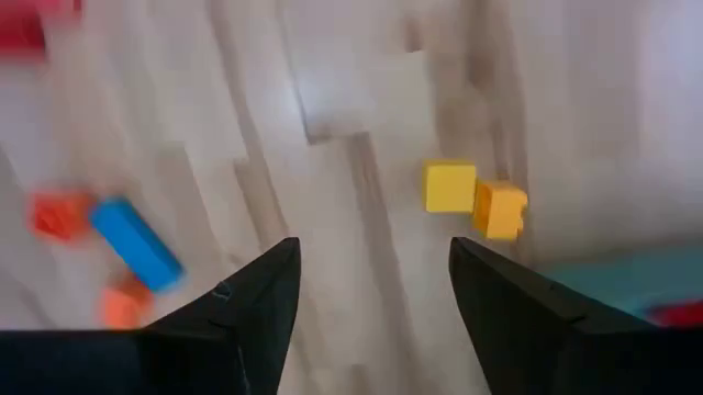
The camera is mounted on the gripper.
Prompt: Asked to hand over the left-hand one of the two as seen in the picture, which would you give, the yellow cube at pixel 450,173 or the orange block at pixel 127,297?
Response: The orange block

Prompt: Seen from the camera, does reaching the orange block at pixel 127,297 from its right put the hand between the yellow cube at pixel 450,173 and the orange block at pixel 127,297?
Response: Yes

